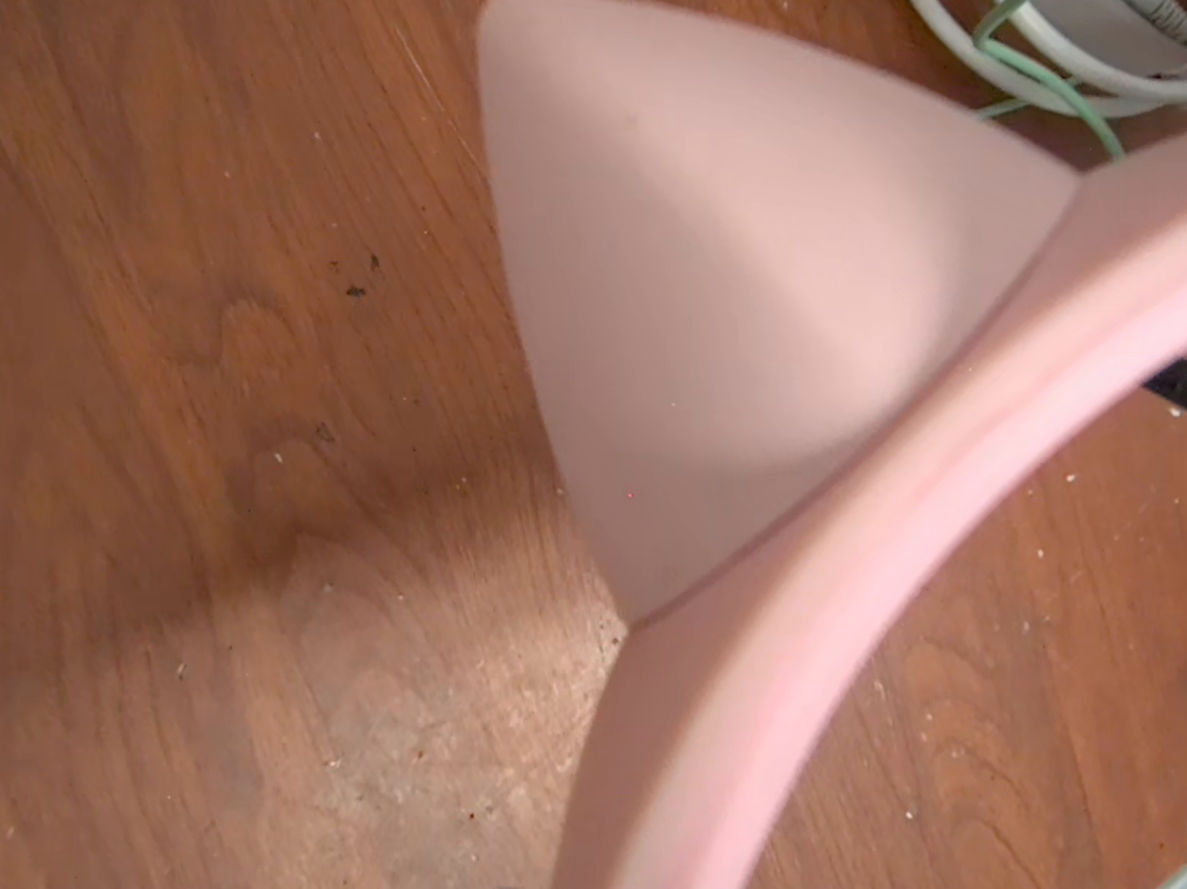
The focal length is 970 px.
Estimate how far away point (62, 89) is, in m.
0.22
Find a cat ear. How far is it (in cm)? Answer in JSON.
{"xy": [774, 226], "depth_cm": 6.8}
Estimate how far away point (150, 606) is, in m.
0.23
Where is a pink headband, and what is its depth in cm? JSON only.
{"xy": [831, 298], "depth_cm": 6.6}
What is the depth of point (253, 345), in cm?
23.5
